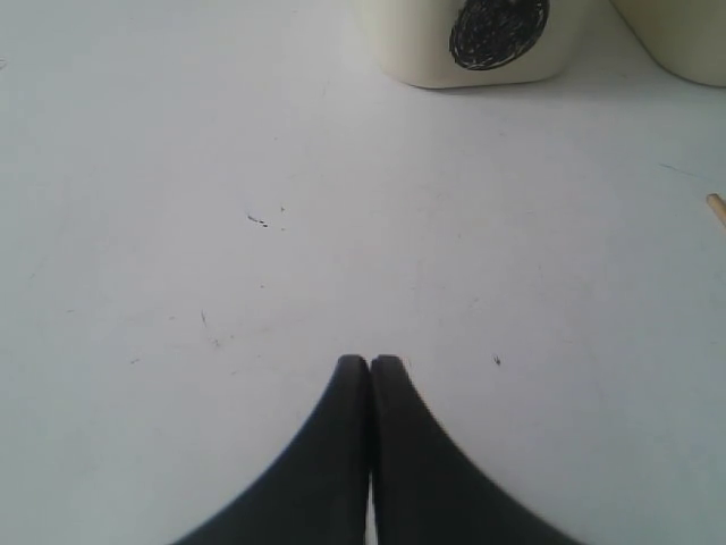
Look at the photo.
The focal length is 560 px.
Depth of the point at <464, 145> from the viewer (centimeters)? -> Estimated at 37.2cm.
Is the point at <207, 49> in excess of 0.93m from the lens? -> No
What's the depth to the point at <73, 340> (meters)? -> About 0.249m from the camera.
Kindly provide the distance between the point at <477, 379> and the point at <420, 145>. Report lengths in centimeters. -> I get 17.6cm.
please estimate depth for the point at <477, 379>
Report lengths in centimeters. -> Estimated at 24.6cm.
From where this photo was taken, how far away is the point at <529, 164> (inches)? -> 14.3in from the camera.
